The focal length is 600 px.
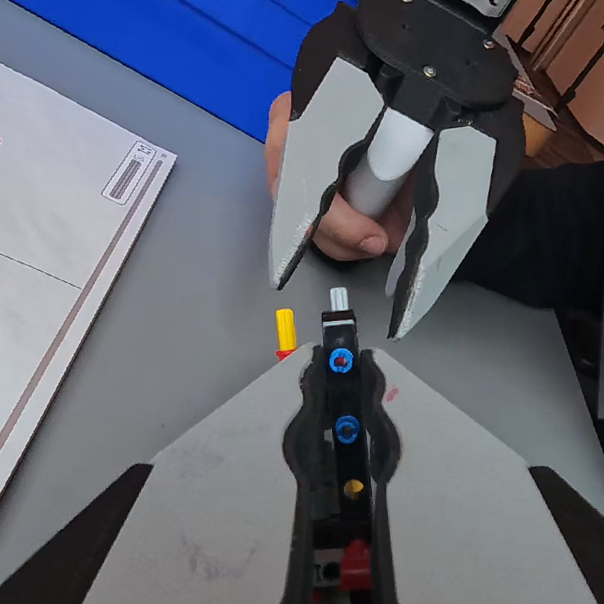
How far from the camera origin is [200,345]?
242mm

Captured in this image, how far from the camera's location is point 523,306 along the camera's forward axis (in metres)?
0.431

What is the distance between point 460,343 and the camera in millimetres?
346

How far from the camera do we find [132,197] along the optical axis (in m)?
0.290

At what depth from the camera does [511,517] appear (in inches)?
3.13

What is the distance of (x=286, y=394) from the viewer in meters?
0.112

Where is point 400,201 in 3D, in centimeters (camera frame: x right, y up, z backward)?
(5.0, 4.6, -30.6)

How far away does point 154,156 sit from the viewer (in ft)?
1.074

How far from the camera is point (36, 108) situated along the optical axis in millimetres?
306

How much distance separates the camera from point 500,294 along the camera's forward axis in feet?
1.390
